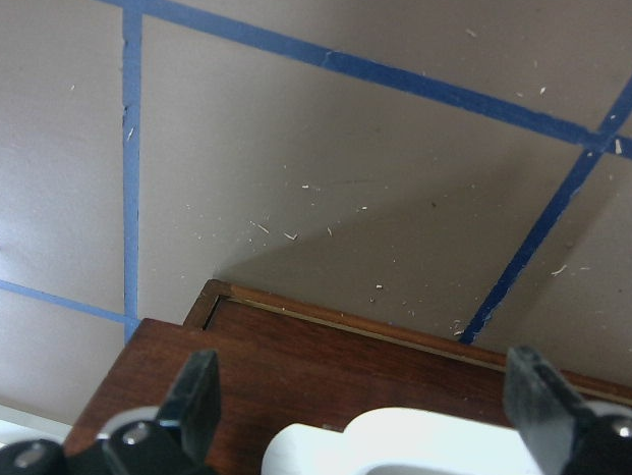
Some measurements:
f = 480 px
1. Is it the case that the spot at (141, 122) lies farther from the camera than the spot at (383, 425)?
yes
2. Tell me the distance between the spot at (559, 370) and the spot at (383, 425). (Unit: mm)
205
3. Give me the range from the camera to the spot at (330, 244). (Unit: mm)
298
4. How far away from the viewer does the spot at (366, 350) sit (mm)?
307
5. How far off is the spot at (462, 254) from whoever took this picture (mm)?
285
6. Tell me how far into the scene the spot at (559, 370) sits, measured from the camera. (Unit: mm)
325
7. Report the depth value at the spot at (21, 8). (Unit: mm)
244
